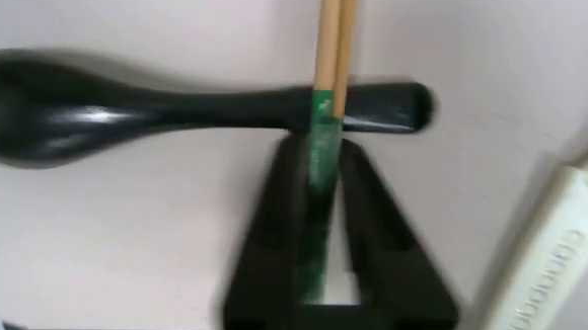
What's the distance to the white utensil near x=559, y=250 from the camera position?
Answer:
11.9 centimetres.
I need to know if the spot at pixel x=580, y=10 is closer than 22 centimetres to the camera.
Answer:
Yep.
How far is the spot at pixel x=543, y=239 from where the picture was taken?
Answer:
11.8 centimetres.
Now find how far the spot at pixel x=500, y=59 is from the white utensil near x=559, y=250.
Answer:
7.2 centimetres.
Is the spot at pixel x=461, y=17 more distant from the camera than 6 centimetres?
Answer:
Yep.
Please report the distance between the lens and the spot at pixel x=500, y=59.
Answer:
11.3 centimetres.
